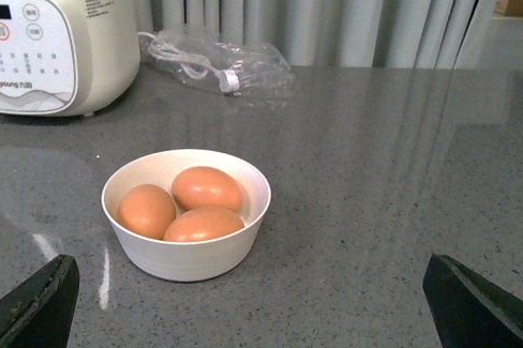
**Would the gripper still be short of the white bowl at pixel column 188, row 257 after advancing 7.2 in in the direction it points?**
No

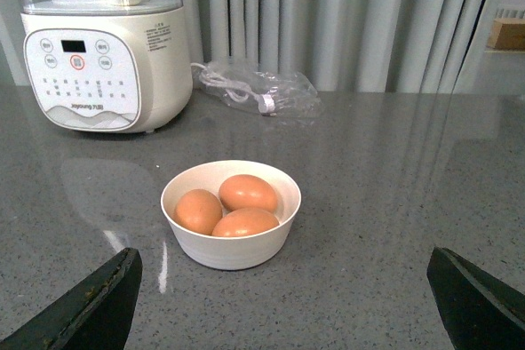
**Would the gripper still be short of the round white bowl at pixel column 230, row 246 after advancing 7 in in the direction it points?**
No

